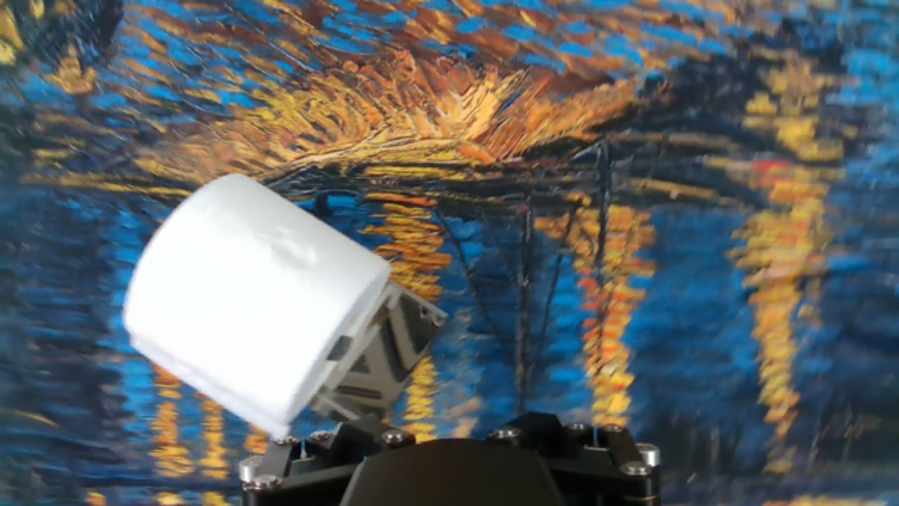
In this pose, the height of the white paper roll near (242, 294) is 11.8cm.
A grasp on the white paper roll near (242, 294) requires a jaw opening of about 11.0cm.
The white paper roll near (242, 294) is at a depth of 33.8cm.
